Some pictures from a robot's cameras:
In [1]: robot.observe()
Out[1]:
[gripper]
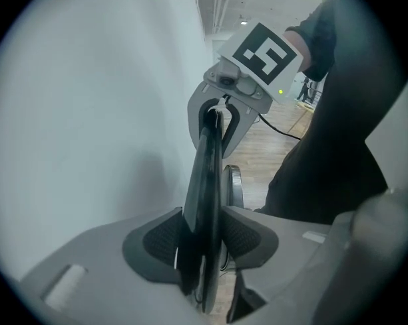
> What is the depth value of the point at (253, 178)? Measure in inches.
Approx. 45.2in
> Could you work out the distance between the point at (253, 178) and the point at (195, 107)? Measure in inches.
Approx. 47.5in
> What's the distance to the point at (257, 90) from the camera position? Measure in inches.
Approx. 4.5in
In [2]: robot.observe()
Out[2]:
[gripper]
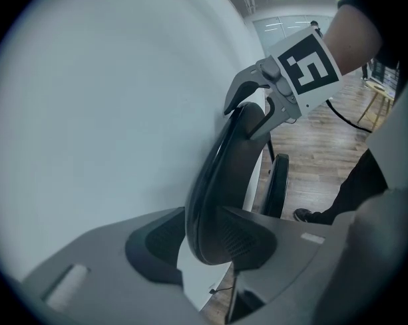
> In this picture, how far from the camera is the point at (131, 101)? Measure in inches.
Approx. 2.9in
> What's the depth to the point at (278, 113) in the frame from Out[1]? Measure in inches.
Approx. 93.2in
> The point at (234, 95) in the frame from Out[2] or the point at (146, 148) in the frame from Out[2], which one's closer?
The point at (146, 148) in the frame from Out[2]
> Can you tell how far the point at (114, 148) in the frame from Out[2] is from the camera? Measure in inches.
Approx. 2.8in
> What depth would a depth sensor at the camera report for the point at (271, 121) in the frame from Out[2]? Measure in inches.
Approx. 5.3in
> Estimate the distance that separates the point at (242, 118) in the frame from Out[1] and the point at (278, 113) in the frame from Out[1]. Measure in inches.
Approx. 131.5in
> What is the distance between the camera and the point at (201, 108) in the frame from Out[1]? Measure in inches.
Approx. 5.6in
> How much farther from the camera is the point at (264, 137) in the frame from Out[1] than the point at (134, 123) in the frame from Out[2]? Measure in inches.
62.6in
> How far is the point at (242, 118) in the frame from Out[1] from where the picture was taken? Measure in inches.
Approx. 5.5in
